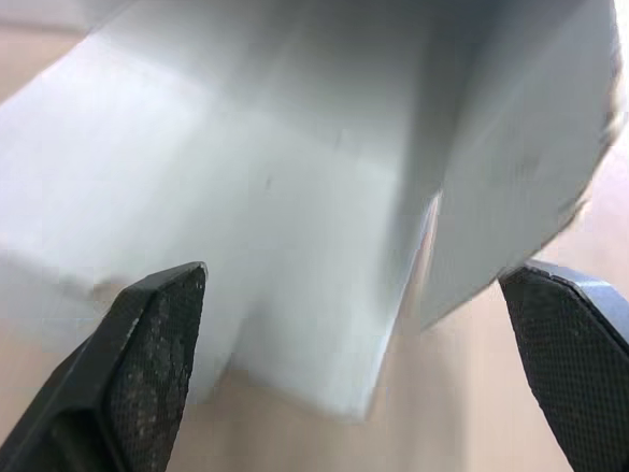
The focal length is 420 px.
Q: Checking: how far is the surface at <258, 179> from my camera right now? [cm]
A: Approximately 14.1 centimeters.
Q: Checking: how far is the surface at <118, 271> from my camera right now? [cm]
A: Approximately 11.4 centimeters.
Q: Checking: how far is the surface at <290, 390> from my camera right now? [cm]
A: Approximately 10.9 centimeters.
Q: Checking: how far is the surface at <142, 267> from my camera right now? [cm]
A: Approximately 11.6 centimeters.
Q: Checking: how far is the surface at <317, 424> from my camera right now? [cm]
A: Approximately 10.7 centimeters.
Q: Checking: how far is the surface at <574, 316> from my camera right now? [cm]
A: Approximately 7.0 centimeters.
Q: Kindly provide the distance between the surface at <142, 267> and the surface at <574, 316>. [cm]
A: Approximately 10.2 centimeters.
